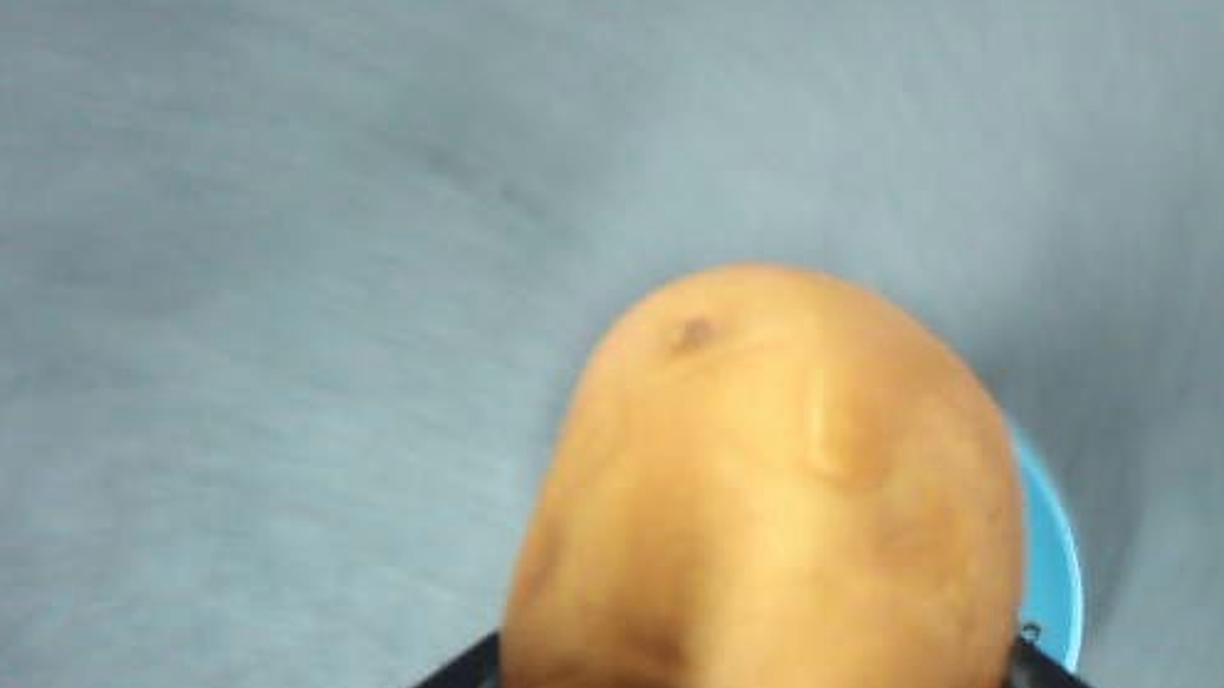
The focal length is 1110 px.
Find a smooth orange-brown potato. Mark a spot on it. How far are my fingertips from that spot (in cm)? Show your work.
Where the fingertips would meet: pixel (762, 659), depth ≈ 13.4 cm
Smooth orange-brown potato: pixel (770, 624), depth ≈ 9.6 cm
Forward = object depth - fingertip depth = 9.6 - 13.4 = -3.8 cm
Right of the fingertips ≈ 0.1 cm
Down from the fingertips ≈ -1.0 cm
Total distance = sqrt(forward^2 + right^2 + down^2) = sqrt((-3.8)^2 + 0.1^2 + (-1.0)^2) = 3.9 cm
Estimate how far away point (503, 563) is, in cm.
31.7
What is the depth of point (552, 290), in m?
0.331
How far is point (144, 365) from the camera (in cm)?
33.2
